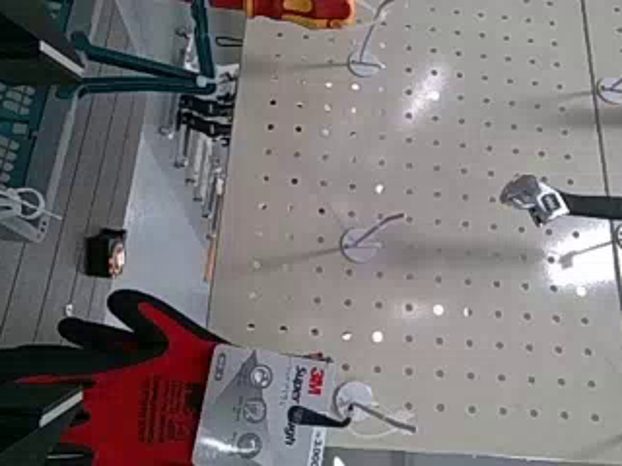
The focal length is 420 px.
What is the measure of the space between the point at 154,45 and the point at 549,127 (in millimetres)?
1816

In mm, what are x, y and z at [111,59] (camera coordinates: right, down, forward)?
(-164, -143, 335)

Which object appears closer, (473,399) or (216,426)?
(216,426)

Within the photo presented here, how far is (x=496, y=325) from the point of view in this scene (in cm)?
40.4

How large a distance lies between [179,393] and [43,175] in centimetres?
18.6

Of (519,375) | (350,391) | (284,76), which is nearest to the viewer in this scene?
(350,391)

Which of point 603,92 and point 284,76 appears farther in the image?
point 603,92

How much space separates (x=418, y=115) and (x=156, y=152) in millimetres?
2056

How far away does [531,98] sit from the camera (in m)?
0.477

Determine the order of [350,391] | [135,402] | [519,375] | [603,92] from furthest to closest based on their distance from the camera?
[603,92] → [519,375] → [350,391] → [135,402]

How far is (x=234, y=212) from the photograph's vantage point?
40.4 cm

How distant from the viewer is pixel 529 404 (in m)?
0.387

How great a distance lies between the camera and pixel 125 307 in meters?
0.272

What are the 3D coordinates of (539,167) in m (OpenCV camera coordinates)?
(0.240, -0.069, 0.455)

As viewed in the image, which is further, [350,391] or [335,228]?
[335,228]

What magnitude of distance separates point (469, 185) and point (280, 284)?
219 millimetres

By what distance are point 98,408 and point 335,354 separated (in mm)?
200

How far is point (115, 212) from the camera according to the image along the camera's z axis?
827 millimetres

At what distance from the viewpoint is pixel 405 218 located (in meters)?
0.422

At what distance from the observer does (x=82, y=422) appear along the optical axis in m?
0.245

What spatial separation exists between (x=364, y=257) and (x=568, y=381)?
219mm

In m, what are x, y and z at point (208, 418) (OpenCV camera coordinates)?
(-0.065, 0.118, 0.262)

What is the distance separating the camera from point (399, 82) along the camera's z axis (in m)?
0.464
